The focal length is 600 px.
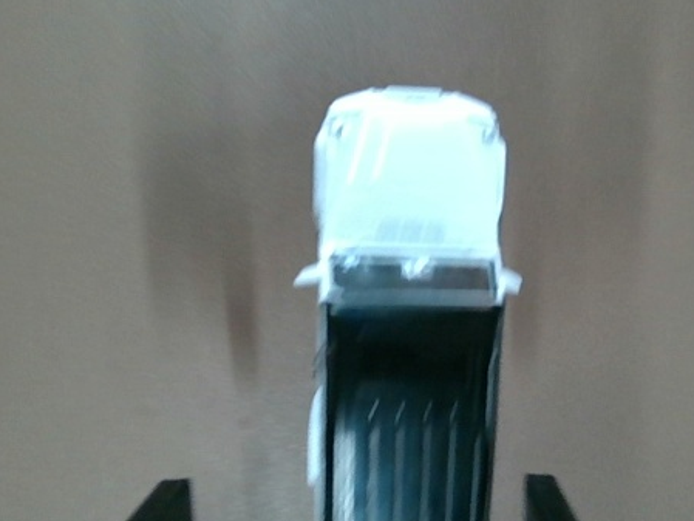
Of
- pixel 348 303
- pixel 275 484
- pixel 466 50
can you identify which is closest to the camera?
pixel 348 303

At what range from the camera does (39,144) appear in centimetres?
18.0

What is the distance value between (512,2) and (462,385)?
11.1 cm

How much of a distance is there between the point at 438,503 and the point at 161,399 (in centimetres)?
9.8

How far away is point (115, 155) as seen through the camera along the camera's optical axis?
18.0 cm

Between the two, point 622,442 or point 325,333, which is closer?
point 325,333

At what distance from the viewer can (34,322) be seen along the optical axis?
18.9cm

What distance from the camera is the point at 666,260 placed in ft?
0.586

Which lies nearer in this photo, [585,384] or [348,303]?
[348,303]

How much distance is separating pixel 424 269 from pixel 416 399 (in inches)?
1.12

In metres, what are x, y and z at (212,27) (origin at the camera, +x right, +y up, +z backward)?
(-0.038, 0.066, -0.173)

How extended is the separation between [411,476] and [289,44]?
12.1 cm

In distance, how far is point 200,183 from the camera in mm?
180

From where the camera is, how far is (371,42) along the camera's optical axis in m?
0.172

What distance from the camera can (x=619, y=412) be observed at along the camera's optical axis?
0.613 ft

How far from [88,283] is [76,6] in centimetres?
7.9

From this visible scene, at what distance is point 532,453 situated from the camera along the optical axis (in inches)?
7.49

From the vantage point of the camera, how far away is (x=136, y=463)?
7.67 inches

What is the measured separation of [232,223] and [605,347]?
0.400 ft

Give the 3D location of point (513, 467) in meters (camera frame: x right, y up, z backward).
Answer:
(0.055, -0.068, -0.191)

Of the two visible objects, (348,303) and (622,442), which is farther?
(622,442)

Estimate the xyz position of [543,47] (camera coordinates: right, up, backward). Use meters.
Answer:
(0.057, 0.062, -0.170)

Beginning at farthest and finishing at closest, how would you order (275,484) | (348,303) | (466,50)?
(275,484), (466,50), (348,303)
